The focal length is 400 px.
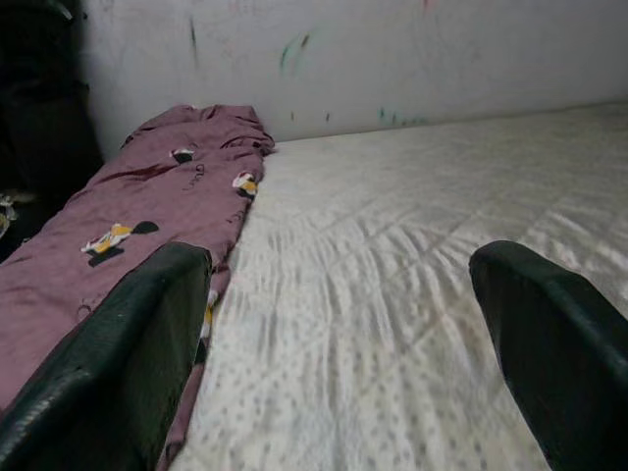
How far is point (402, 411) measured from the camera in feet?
1.176

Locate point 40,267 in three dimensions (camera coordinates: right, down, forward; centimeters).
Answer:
(-45.9, 5.9, 66.7)

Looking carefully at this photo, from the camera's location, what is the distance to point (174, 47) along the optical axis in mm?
1212

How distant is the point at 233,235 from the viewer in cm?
69.9

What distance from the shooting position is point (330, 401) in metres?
0.376

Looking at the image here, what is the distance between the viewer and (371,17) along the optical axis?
3.931 ft

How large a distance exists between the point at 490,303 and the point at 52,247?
32.46 inches

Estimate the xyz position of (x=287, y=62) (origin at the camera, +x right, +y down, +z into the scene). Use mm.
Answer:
(-87, -530, 1242)

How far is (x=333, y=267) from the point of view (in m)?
0.587

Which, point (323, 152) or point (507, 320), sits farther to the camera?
point (323, 152)

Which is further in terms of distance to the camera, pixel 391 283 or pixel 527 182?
pixel 527 182

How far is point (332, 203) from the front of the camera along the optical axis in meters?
0.803

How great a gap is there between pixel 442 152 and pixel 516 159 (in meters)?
0.178

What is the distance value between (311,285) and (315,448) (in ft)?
0.800

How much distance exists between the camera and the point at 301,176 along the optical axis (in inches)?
38.38

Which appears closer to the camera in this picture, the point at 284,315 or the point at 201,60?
the point at 284,315

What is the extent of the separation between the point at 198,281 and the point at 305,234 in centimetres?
60.3

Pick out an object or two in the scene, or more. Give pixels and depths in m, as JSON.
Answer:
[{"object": "bare mattress", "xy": [392, 285], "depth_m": 0.532}]
